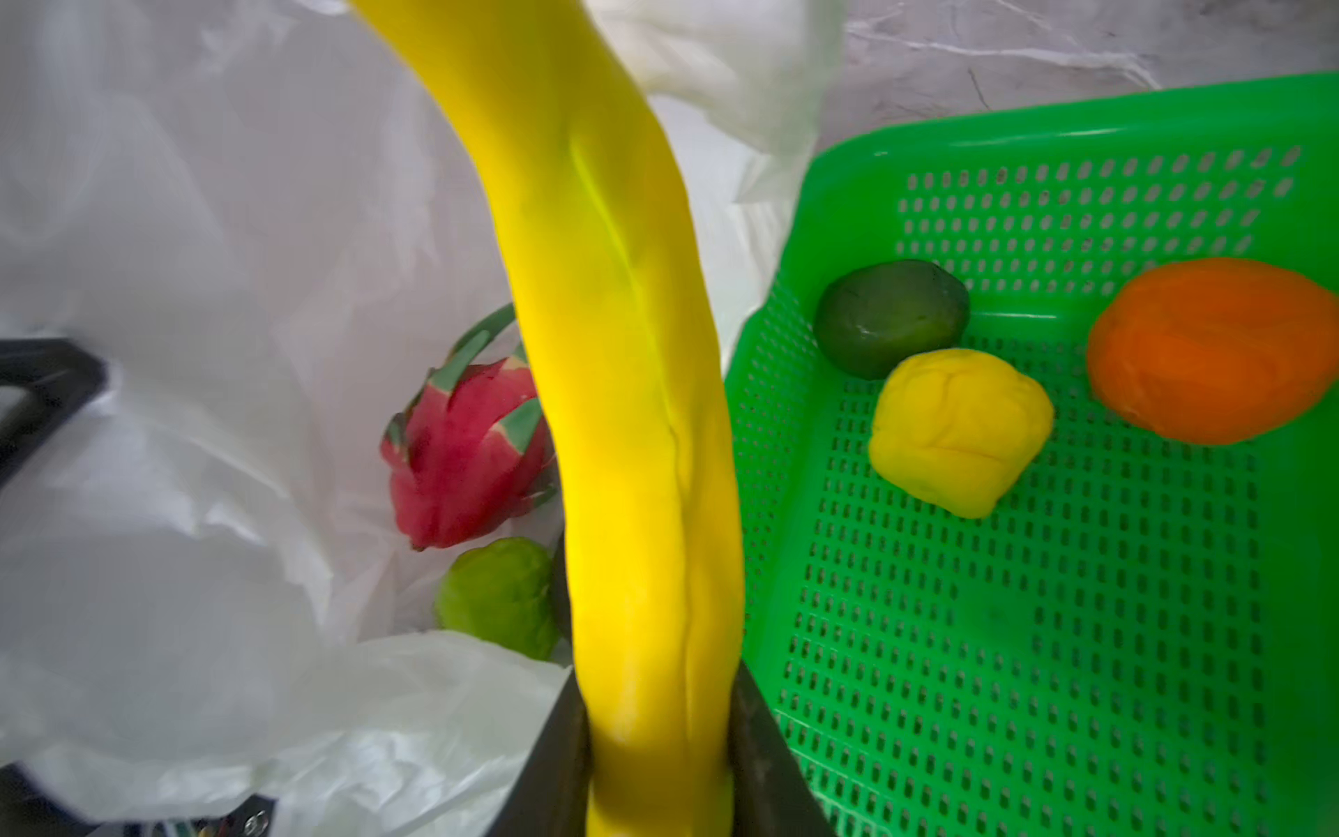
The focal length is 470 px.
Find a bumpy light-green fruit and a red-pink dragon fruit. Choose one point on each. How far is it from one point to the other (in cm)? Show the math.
Bumpy light-green fruit: at (499, 598), depth ≈ 25.5 cm
Red-pink dragon fruit: at (464, 448), depth ≈ 28.5 cm
Gap in the image plane ≈ 8.1 cm
Depth gap = 28.5 - 25.5 = 3.0 cm
Distance = √(gap in the image plane² + depth gap²) = √(8.1² + 3.0²) = 8.6 cm
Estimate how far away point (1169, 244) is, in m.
0.207
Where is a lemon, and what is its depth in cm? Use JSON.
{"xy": [959, 427], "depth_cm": 19.5}
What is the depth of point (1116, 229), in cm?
21.2
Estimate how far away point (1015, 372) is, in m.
0.199
